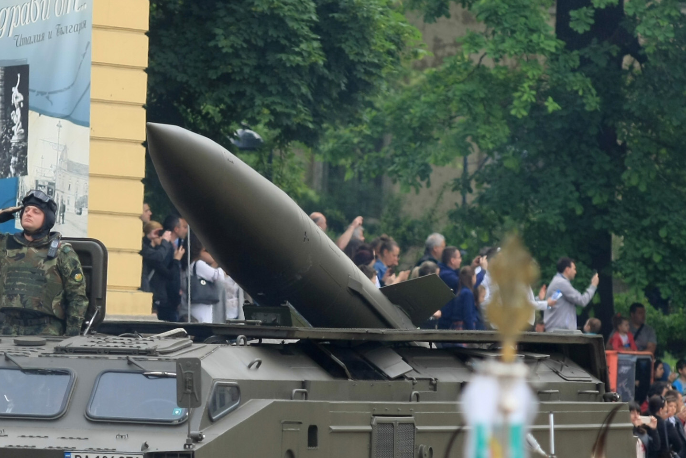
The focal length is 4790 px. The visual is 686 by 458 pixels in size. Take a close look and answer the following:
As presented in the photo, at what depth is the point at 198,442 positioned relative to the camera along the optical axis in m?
29.8

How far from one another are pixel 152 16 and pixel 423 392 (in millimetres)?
28512

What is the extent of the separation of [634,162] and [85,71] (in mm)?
17166

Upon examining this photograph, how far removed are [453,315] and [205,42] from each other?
47.2 ft

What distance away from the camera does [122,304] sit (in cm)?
5436

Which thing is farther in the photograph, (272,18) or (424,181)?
(424,181)

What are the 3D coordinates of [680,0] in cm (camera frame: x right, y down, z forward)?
(460, -311, 6549)

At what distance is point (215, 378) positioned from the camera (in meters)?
30.6

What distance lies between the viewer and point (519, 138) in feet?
229

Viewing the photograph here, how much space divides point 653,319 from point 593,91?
18.5 ft

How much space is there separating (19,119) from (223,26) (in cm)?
1042

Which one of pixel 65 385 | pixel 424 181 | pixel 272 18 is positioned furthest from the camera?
pixel 424 181

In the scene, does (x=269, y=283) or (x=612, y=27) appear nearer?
(x=269, y=283)

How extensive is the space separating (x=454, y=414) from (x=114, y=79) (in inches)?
798

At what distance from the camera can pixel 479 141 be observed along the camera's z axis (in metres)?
68.2

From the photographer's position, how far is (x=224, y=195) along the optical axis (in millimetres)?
34592

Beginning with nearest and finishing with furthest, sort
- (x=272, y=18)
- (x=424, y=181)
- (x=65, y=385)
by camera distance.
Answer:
(x=65, y=385) < (x=272, y=18) < (x=424, y=181)

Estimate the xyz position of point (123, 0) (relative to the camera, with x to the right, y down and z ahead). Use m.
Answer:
(-2.52, -2.61, 54.79)

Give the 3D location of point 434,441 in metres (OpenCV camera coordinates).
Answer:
(0.66, 1.52, 34.25)

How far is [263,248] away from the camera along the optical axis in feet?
115

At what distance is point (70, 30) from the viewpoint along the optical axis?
173 feet

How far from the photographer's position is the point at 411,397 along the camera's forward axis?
34066 millimetres
